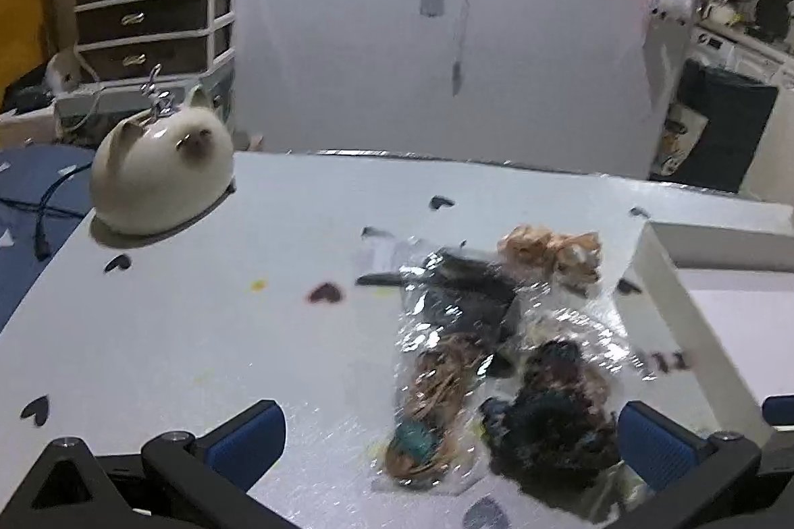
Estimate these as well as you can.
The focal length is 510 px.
Between the cream cat-shaped ornament and the dark scrunchie, which one is actually bigger? The cream cat-shaped ornament.
The dark scrunchie: which way does the cream cat-shaped ornament have to move to get there, right or left? Right.
The cream cat-shaped ornament doesn't move. Which direction in the frame, up or down, does the dark scrunchie have to travel to reach it? Up.
Taking the dark scrunchie as the reference point, is the empty white tray at (783, 328) to the right or to the left in the picture? Right.
